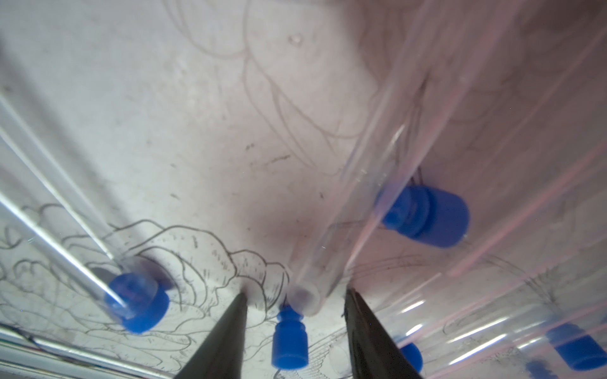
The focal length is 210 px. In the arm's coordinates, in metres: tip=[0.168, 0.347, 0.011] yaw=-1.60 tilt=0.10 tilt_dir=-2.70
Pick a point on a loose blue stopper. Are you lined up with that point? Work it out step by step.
Loose blue stopper: at (288, 342)
Spot straight below the gripper: (299, 307)
Gap right in the picture ≈ -0.005 m
Gap up in the picture ≈ -0.004 m
Picture right, in the arm's axes = (cos(yaw), sin(yaw)) = (cos(-1.60), sin(-1.60)) = (-0.029, -1.000)
Picture up, in the arm's axes = (-sin(yaw), cos(yaw)) = (1.000, -0.029)
Move = gap right · picture right + gap up · picture up = -0.005 · (-0.029, -1.000) + (-0.004) · (1.000, -0.029) = (-0.004, 0.005) m
Goal = tip + move = (0.168, 0.347) + (-0.004, 0.005) = (0.164, 0.352) m
Length of the move = √((-0.004)² + 0.005²) = 0.006 m
Lined up (within 0.02 m)? 0.006 < 0.02, so yes
